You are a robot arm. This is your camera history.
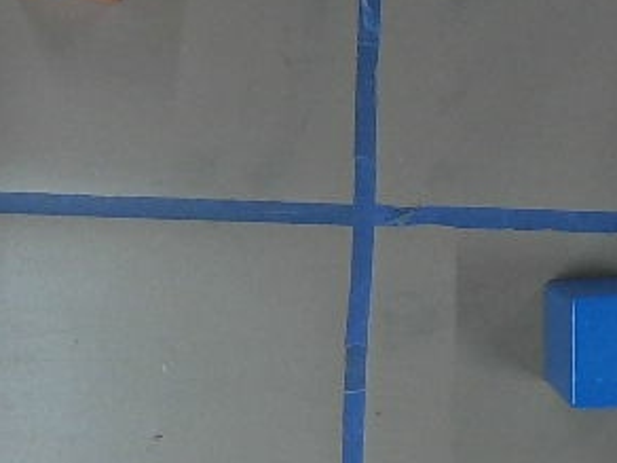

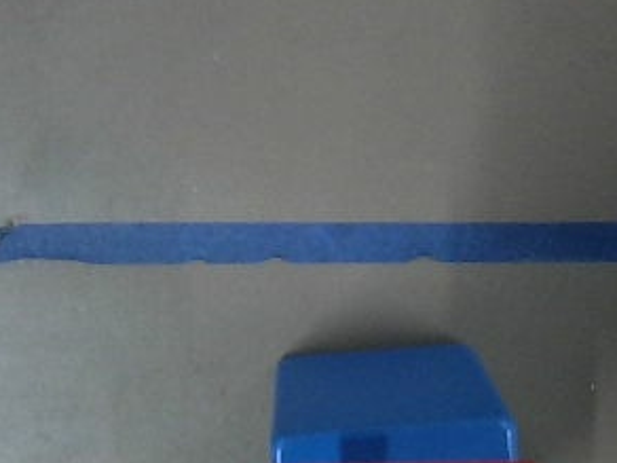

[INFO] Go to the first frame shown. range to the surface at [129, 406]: 46 centimetres
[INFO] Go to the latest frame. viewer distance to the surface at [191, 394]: 24 centimetres
